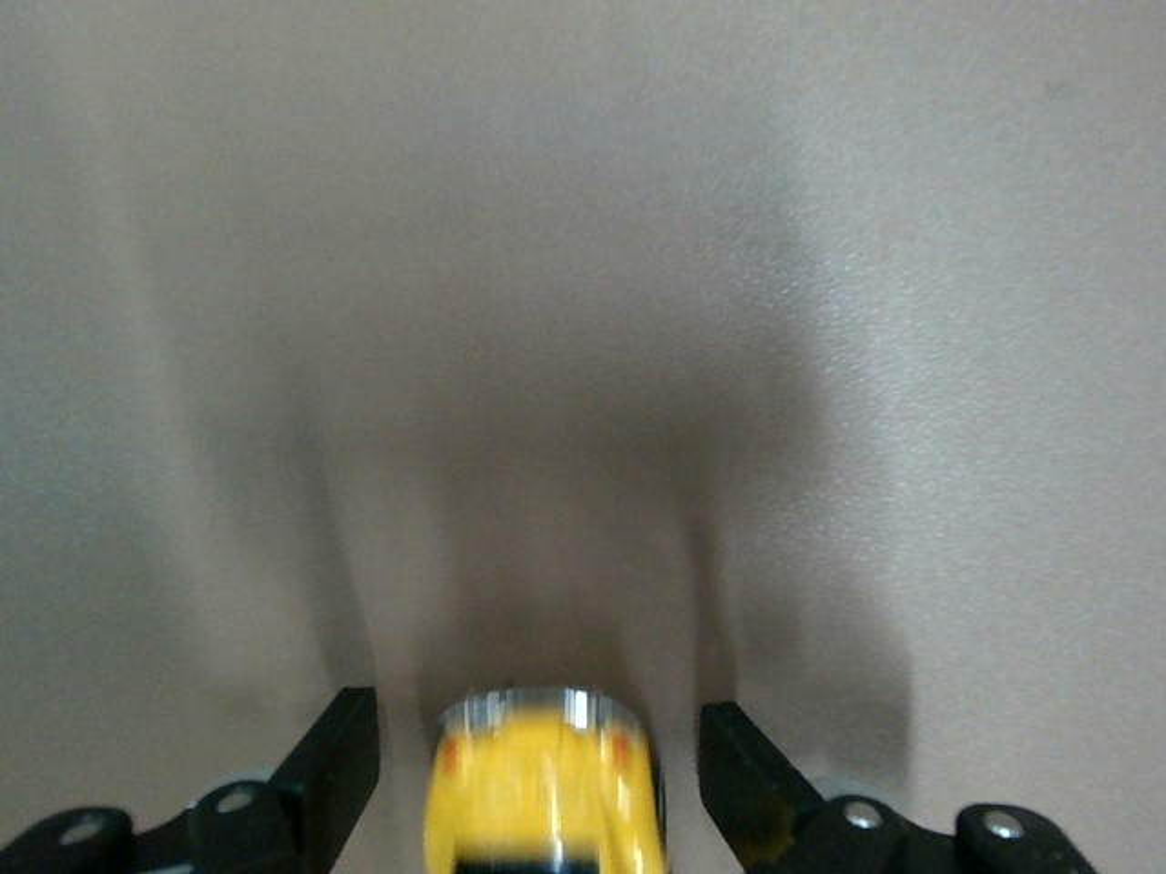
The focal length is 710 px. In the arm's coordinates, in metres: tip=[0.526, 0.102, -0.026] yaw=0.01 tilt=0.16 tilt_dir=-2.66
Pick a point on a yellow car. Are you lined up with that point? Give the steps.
Yellow car: at (543, 787)
Spot straight below the gripper: (544, 711)
Offset right in the picture: about 0.009 m
Offset up in the picture: about 0.012 m, after correcting for the viewing angle (in raw pixels, the point is below the landing spot)
Picture right, in the arm's axes = (cos(yaw), sin(yaw)) = (cos(0.01), sin(0.01)) = (1.000, 0.010)
Picture up, in the arm's axes = (-sin(yaw), cos(yaw)) = (-0.010, 1.000)
Move = offset right * picture right + offset up * picture up = 0.009 * (1.000, 0.010) + 0.012 * (-0.010, 1.000) = (0.009, 0.012) m
Goal = tip + move = (0.526, 0.102) + (0.009, 0.012) = (0.535, 0.114) m
Length of the move = sqrt(0.009^2 + 0.012^2) = 0.015 m
Lined up (within 0.02 m)? 0.015 < 0.02, so yes
